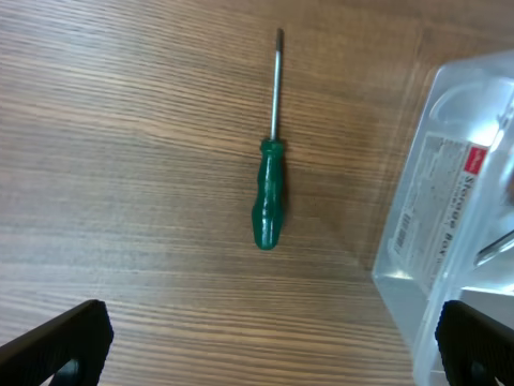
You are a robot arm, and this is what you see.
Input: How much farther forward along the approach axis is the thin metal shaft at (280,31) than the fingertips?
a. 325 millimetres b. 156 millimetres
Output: b. 156 millimetres
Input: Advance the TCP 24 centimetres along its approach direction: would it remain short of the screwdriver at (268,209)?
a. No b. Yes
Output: a. No
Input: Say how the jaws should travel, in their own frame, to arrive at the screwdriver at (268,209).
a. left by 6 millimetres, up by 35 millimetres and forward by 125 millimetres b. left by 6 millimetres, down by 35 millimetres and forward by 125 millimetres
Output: b. left by 6 millimetres, down by 35 millimetres and forward by 125 millimetres
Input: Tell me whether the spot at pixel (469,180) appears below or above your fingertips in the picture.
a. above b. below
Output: a. above
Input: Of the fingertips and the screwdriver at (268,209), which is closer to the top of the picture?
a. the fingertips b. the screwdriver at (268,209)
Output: b. the screwdriver at (268,209)
